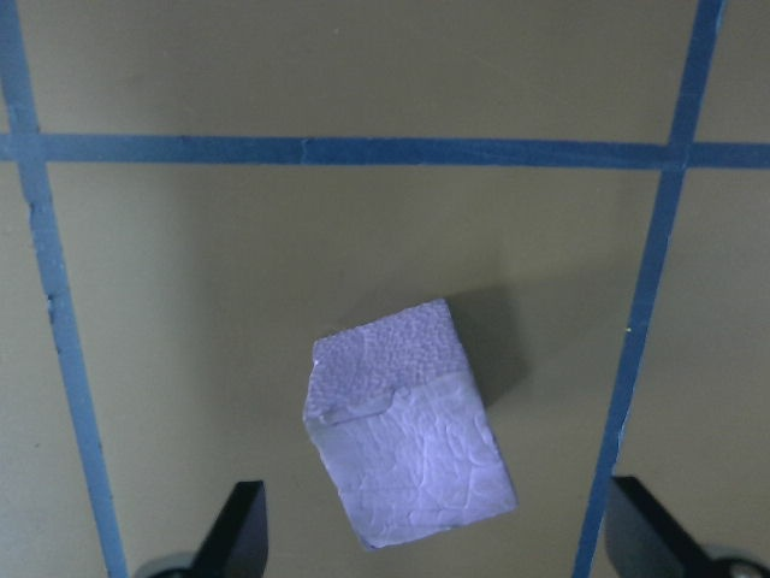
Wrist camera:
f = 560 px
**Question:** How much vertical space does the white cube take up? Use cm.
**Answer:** Its top is 6.3 centimetres up.

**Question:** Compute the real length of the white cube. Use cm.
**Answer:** About 8.1 centimetres.

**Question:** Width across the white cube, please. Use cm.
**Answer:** Around 5.5 centimetres, I'd say.

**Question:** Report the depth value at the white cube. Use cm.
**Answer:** Depth: 17.8 centimetres.

